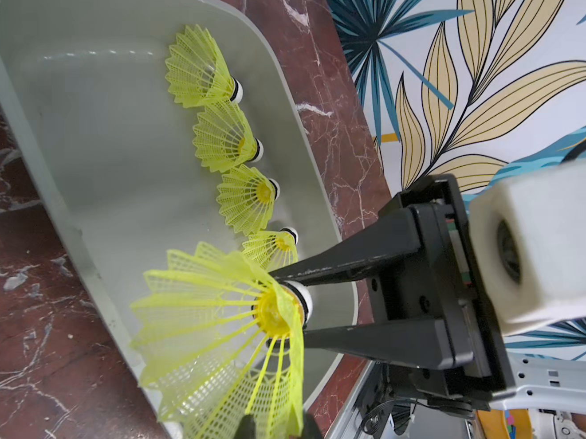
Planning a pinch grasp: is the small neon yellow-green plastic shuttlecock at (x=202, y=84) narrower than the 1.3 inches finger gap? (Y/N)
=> N
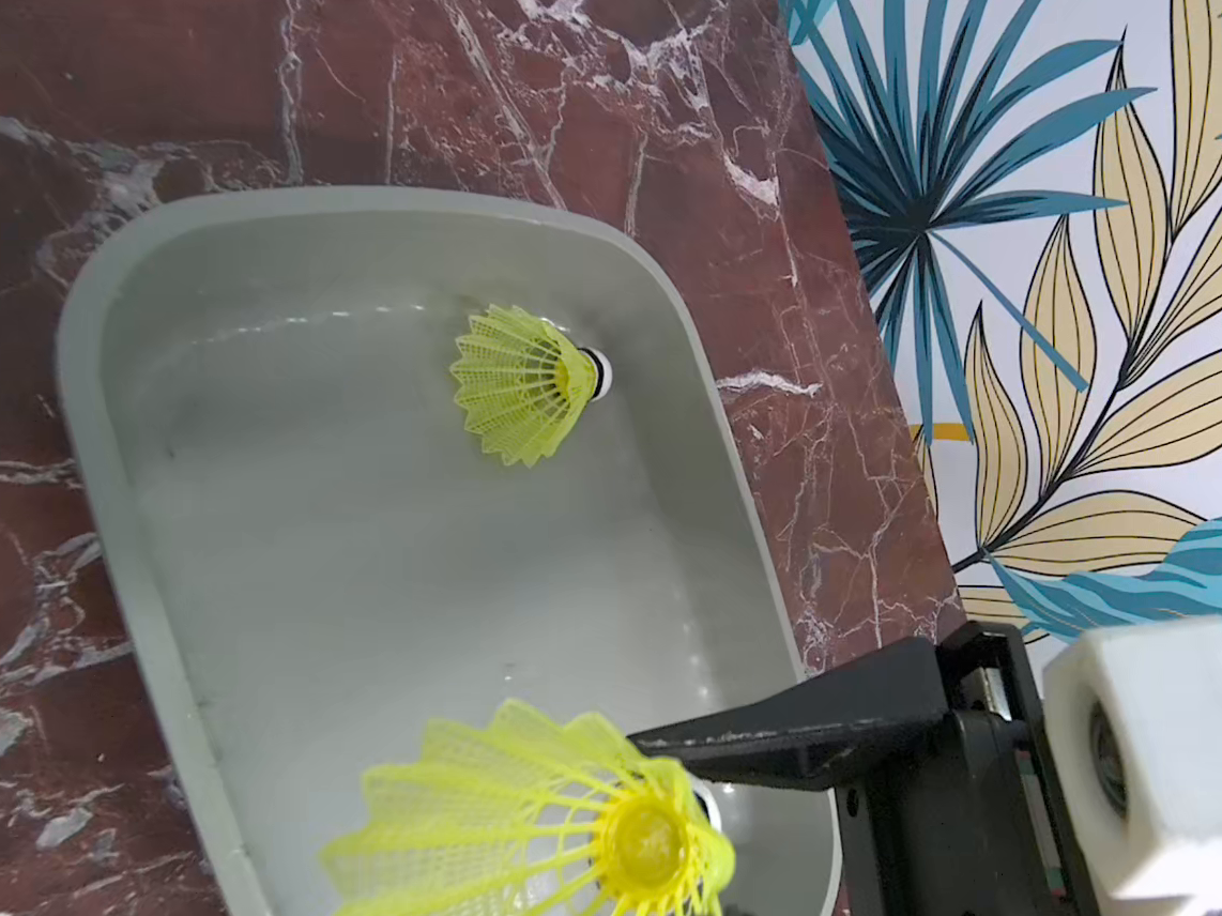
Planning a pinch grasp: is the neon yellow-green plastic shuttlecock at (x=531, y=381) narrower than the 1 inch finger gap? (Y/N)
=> N
